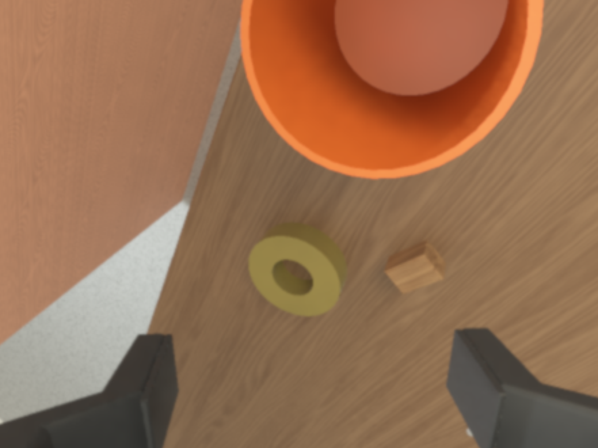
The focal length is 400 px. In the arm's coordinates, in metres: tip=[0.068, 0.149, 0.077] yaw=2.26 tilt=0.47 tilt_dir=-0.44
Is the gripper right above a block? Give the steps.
Block: pixel (415, 268)
Where the gripper would land: (400, 153)
Error right in the image ≈ 0.020 m
Error up in the image ≈ -0.063 m
Image right, in the arm's axes = (cos(yaw), sin(yaw)) = (cos(2.26), sin(2.26)) = (-0.636, 0.772)
Image up, in the arm's axes = (-sin(yaw), cos(yaw)) = (-0.772, -0.636)
Move = error right * image right + error up * image up = 0.020 * (-0.636, 0.772) + (-0.063) * (-0.772, -0.636) = (0.036, 0.056) m
Goal = tip + move = (0.068, 0.149) + (0.036, 0.056) = (0.104, 0.205) m
Length of the move = sqrt(0.036^2 + 0.056^2) = 0.067 m
Lined up (within 0.02 m)? 0.067 >= 0.02, so no
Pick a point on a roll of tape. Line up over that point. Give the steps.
Roll of tape: pixel (305, 251)
Where the gripper would land: (400, 153)
Error right in the image ≈ -0.050 m
Error up in the image ≈ -0.072 m
Image right, in the arm's axes = (cos(yaw), sin(yaw)) = (cos(2.26), sin(2.26)) = (-0.636, 0.772)
Image up, in the arm's axes = (-sin(yaw), cos(yaw)) = (-0.772, -0.636)
Move = error right * image right + error up * image up = -0.050 * (-0.636, 0.772) + (-0.072) * (-0.772, -0.636) = (0.087, 0.007) m
Goal = tip + move = (0.068, 0.149) + (0.087, 0.007) = (0.155, 0.156) m
Length of the move = sqrt(0.087^2 + 0.007^2) = 0.087 m
Already lined up (within 0.02 m)? 0.087 >= 0.02, so no
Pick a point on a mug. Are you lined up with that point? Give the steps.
Mug: pixel (387, 18)
Where the gripper would land: (400, 153)
Error right in the image ≈ -0.016 m
Error up in the image ≈ 0.072 m
Image right, in the arm's axes = (cos(yaw), sin(yaw)) = (cos(2.26), sin(2.26)) = (-0.636, 0.772)
Image up, in the arm's axes = (-sin(yaw), cos(yaw)) = (-0.772, -0.636)
Move = error right * image right + error up * image up = -0.016 * (-0.636, 0.772) + 0.072 * (-0.772, -0.636) = (-0.045, -0.058) m
Goal = tip + move = (0.068, 0.149) + (-0.045, -0.058) = (0.023, 0.091) m
Length of the move = sqrt((-0.045)^2 + (-0.058)^2) = 0.073 m
Lined up (within 0.02 m)? 0.073 >= 0.02, so no
